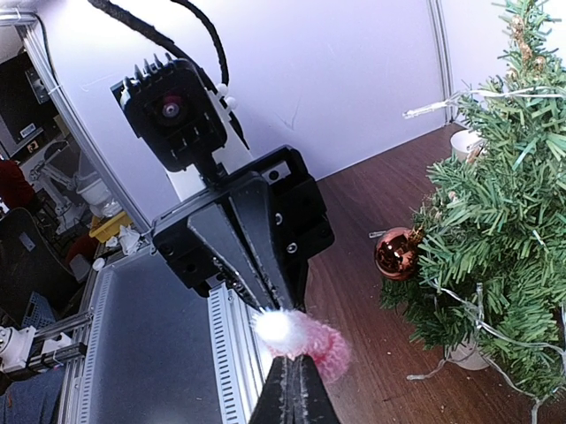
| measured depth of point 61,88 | 54.9 centimetres |
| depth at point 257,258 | 12.6 centimetres |
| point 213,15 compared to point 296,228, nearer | Point 296,228 |
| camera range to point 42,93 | 60.0 centimetres |
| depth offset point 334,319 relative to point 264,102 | -23.8 centimetres |
